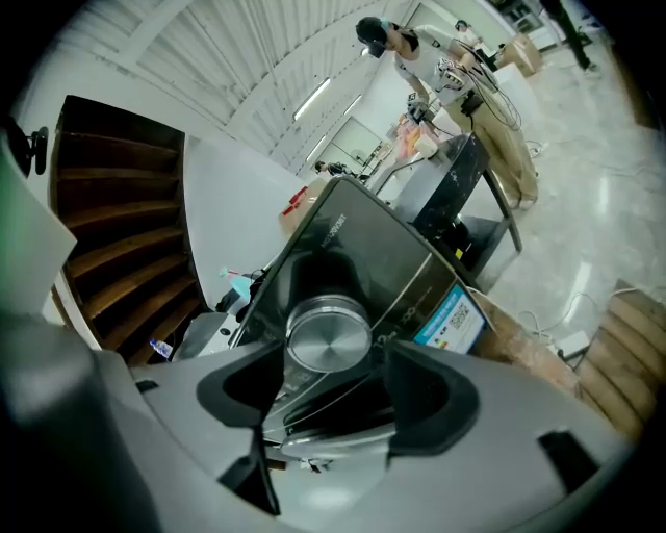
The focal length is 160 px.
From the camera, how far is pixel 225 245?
1448 mm

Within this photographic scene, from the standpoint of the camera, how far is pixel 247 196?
136.8 cm

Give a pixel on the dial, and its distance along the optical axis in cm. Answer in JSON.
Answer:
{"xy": [328, 334], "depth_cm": 10.4}

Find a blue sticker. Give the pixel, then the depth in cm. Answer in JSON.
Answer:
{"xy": [453, 318], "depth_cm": 13.3}

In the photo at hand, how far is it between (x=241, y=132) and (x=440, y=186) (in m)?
2.875

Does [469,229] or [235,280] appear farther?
[469,229]

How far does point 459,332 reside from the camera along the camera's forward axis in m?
0.140

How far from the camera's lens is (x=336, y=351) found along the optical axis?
4.25 inches

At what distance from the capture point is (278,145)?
3.181m

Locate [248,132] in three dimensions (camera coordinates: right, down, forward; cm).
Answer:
(-138.0, -214.5, 197.3)

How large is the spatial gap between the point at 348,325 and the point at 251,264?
67.04 inches

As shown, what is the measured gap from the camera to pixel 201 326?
1.920ft

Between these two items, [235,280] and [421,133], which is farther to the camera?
[421,133]

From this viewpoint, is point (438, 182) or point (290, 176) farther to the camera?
point (290, 176)

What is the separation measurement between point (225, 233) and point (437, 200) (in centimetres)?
173.6

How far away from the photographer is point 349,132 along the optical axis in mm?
4918

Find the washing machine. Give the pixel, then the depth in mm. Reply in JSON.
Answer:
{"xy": [359, 245], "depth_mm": 109}

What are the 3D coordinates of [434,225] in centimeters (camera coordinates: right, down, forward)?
(37.3, -13.6, 50.6)

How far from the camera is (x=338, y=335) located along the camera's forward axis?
10.5 cm

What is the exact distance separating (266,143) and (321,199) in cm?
384.9
